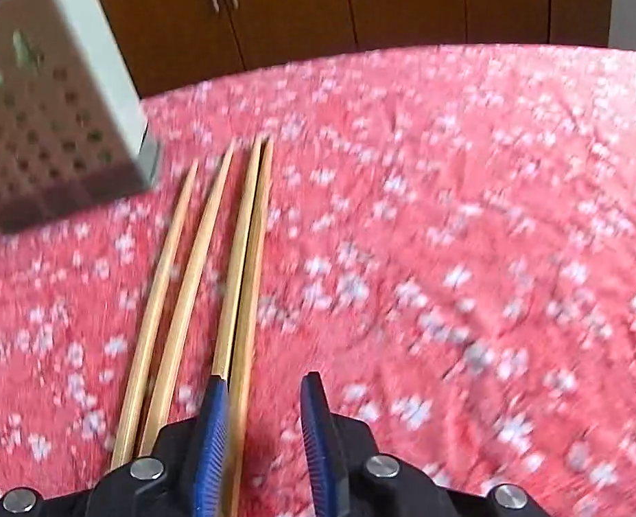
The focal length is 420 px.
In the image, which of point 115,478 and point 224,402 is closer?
point 115,478

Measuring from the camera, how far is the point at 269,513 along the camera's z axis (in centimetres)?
11.7

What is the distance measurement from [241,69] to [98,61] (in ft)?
4.074

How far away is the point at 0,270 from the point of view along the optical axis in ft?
0.717

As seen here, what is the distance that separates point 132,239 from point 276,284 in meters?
0.093

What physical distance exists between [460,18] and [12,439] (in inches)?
63.53

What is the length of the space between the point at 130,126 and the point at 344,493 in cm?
22.9

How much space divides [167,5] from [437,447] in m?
1.370

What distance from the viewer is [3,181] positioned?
215 mm

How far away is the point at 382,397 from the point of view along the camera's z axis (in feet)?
0.463

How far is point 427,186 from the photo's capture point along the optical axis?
21.4cm

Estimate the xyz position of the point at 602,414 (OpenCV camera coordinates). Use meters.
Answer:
(0.106, 0.053, 0.121)

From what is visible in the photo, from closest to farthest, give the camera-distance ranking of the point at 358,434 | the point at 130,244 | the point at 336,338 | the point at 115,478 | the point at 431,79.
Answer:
the point at 115,478 → the point at 358,434 → the point at 336,338 → the point at 130,244 → the point at 431,79

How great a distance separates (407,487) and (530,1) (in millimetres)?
1734

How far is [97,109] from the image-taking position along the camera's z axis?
199 millimetres

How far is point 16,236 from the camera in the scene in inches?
9.47

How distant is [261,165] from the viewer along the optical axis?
241 millimetres

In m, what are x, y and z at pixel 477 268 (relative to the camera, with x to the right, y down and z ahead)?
(0.069, 0.003, 0.174)

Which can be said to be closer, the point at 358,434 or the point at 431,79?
the point at 358,434

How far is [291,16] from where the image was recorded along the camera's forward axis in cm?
120.3

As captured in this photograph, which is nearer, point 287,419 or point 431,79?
point 287,419

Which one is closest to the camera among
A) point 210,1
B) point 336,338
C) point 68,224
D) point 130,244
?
point 336,338

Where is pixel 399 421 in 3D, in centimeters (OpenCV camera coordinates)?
(2.9, 5.4, 13.4)
